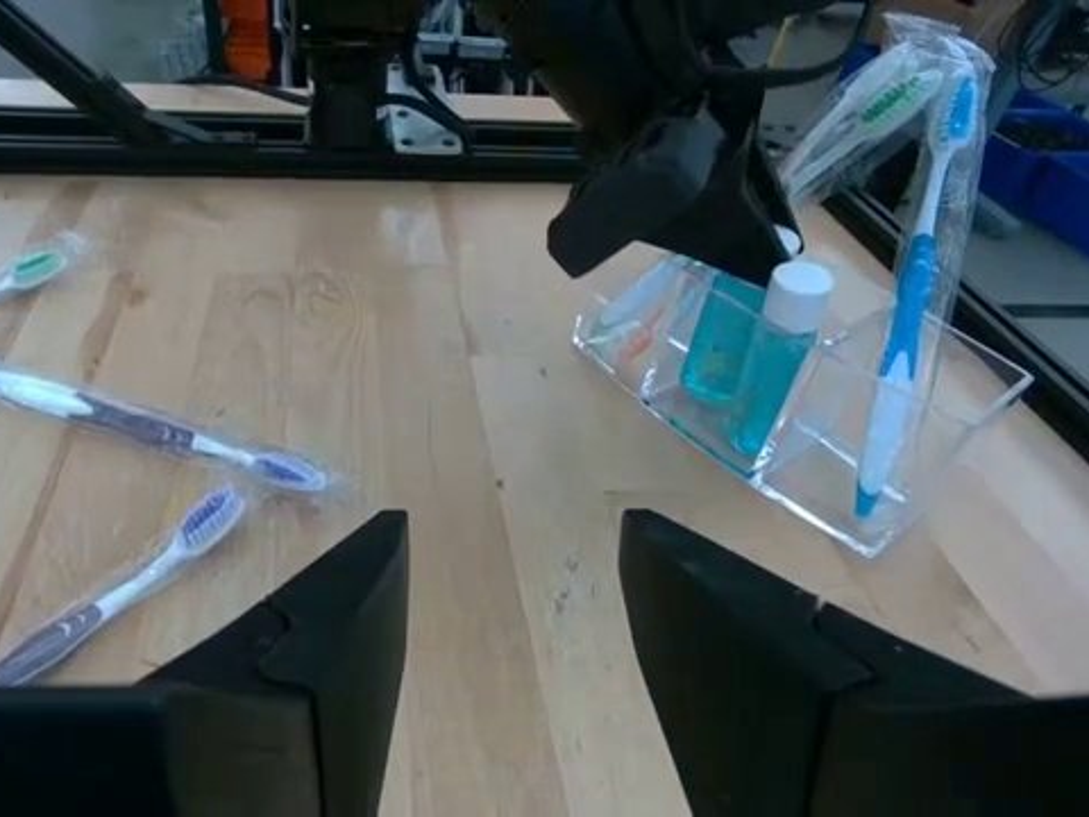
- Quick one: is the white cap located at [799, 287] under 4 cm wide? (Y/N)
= Y
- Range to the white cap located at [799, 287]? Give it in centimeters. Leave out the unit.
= 28.2
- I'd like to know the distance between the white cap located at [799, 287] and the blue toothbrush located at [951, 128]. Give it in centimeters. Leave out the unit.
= 8.4
